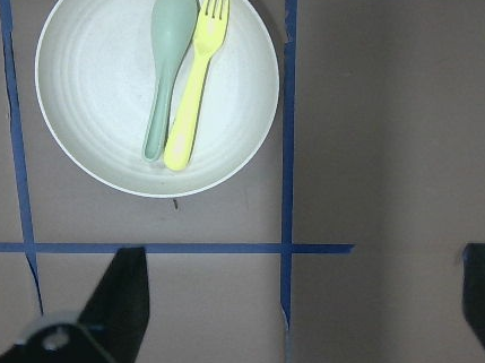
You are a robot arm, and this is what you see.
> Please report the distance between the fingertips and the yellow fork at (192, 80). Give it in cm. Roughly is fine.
30 cm in a straight line.
